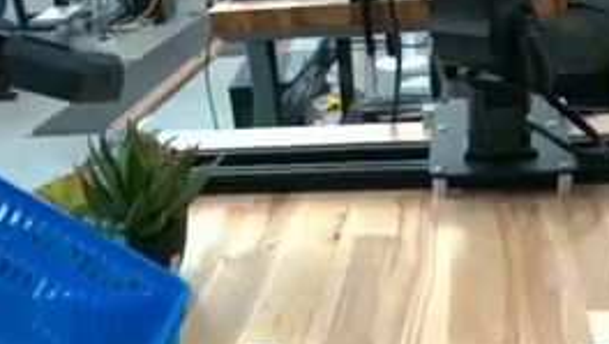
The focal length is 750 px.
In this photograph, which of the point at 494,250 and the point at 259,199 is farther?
the point at 259,199

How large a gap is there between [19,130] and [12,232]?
3774 mm

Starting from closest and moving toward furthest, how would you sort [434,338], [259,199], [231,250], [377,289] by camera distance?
[434,338]
[377,289]
[231,250]
[259,199]

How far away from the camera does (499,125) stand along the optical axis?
648 mm

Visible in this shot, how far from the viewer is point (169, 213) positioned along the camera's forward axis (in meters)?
0.523

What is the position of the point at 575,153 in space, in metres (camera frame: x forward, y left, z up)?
(0.649, -0.240, 0.016)

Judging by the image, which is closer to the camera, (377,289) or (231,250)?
(377,289)

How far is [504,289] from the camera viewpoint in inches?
19.72

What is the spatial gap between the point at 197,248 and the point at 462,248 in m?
0.216

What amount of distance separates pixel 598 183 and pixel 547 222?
0.091 metres

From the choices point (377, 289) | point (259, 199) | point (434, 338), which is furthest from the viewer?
point (259, 199)

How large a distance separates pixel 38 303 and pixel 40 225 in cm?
4.2

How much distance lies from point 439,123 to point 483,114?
95mm

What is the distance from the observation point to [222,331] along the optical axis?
19.59 inches

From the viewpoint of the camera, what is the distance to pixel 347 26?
170.3 cm

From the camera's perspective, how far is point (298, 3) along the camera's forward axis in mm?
1714

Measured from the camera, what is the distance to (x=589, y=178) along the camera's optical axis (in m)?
0.642

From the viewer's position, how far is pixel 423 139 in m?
0.750

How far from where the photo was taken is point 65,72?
0.352 metres

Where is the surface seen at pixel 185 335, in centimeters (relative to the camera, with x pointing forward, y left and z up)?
(50.0, 7.9, -11.0)

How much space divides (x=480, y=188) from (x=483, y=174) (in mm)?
17

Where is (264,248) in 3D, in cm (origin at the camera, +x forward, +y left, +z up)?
(60.3, 3.1, -6.2)
